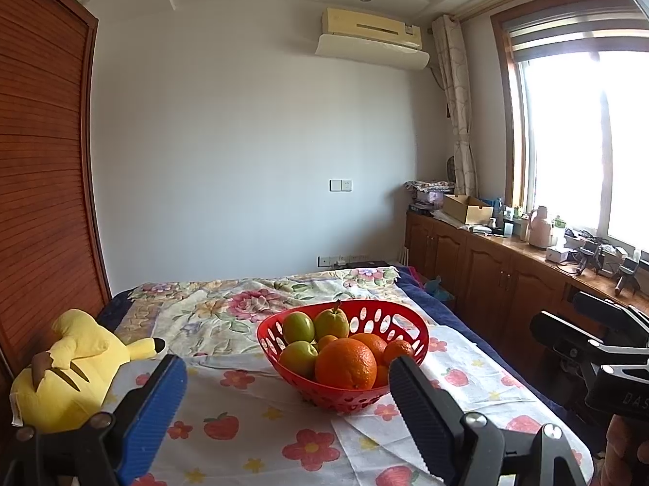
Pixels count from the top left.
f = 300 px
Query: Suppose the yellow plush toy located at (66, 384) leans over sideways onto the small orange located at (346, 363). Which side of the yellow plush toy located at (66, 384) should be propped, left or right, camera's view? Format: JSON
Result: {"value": "right"}
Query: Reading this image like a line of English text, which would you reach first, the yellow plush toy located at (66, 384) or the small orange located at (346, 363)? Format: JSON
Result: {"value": "the yellow plush toy"}
